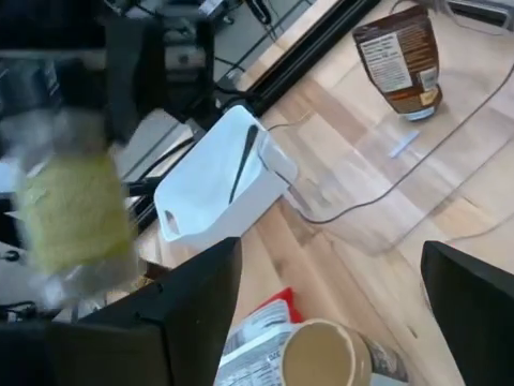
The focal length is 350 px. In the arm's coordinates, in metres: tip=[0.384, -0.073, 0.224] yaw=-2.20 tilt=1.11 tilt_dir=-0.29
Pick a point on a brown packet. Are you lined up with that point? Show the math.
Brown packet: at (394, 39)
Spot straight below the gripper: (484, 373)
Offset right in the image ≈ 0.021 m (as if seen from straight overhead; perspective puts the point's pixel left of the landing spot)
Offset up in the image ≈ 0.287 m
Image right, in the arm's axes = (cos(yaw), sin(yaw)) = (cos(-2.20), sin(-2.20)) = (-0.589, -0.808)
Image up, in the arm's axes = (-sin(yaw), cos(yaw)) = (0.808, -0.589)
Move = offset right × image right + offset up × image up = 0.021 × (-0.589, -0.808) + 0.287 × (0.808, -0.589) = (0.220, -0.186) m
Goal = tip + move = (0.384, -0.073) + (0.220, -0.186) = (0.604, -0.259) m
Distance to move = √(0.220² + (-0.186)²) = 0.288 m
Lined up (within 0.02 m)? 0.288 ≥ 0.02, so no
